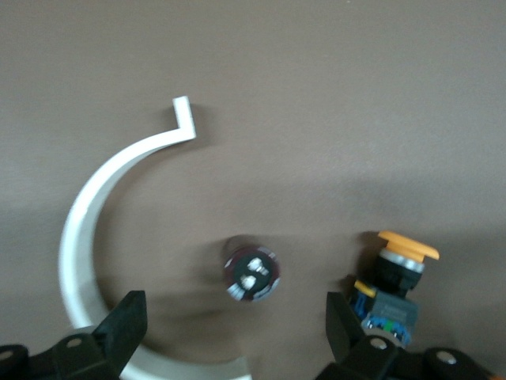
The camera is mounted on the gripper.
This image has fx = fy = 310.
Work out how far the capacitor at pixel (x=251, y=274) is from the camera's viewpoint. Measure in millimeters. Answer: 159 mm
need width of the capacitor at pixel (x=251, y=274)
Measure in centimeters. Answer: 2.9 cm
